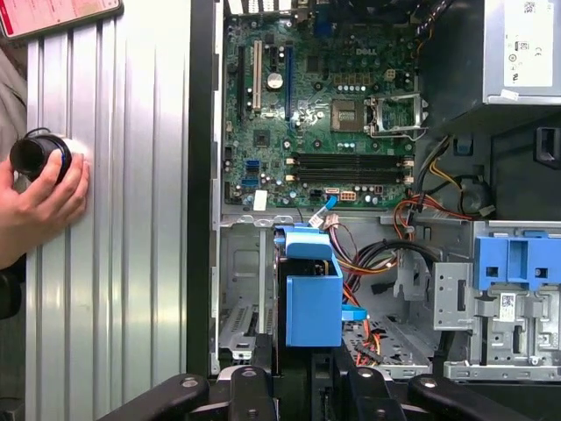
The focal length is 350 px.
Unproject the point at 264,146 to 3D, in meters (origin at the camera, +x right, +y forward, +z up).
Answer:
(-0.021, 0.447, 0.089)

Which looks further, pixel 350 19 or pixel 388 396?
pixel 350 19

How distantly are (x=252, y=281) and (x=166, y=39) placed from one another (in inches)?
13.74

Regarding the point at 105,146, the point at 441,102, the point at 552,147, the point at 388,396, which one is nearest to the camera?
the point at 388,396

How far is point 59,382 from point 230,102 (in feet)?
1.47

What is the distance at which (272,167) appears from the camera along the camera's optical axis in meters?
0.45

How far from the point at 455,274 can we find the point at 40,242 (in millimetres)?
499

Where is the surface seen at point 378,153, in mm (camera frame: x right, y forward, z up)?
(127, 449, 80)

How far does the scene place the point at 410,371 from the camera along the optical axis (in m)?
0.30

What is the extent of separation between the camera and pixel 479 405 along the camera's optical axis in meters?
0.09

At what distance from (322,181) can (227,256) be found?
0.16 metres

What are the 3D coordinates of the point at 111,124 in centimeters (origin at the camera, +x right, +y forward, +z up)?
(-23.0, 47.0, 12.4)

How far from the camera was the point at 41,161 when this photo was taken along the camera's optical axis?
16.47 inches

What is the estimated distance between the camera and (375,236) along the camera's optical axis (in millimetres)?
460

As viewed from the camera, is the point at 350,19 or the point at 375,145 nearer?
the point at 350,19

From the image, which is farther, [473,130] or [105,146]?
[105,146]

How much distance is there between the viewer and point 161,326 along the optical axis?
0.47 metres

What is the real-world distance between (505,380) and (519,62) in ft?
0.92

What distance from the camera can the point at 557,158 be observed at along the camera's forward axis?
30.7 cm

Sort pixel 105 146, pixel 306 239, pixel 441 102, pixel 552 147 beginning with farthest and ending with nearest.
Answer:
1. pixel 105 146
2. pixel 441 102
3. pixel 552 147
4. pixel 306 239

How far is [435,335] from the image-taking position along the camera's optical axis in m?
0.38

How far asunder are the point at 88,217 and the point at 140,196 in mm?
78

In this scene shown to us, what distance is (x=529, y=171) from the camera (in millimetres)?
379
